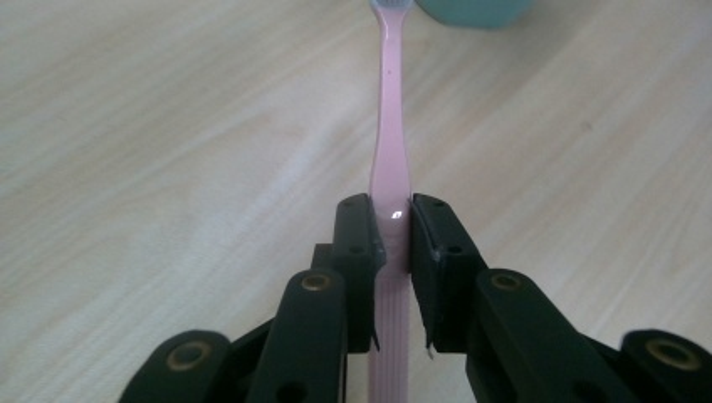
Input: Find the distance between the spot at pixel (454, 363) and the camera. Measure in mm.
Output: About 153 millimeters
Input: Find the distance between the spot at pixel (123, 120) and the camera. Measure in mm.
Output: About 151 millimeters
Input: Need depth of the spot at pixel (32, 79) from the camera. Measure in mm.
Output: About 148 millimeters
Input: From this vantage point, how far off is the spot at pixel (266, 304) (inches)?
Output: About 5.7 inches
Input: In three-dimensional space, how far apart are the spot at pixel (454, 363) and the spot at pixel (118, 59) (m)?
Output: About 0.193 meters
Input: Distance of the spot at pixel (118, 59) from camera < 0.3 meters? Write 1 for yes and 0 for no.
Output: 1
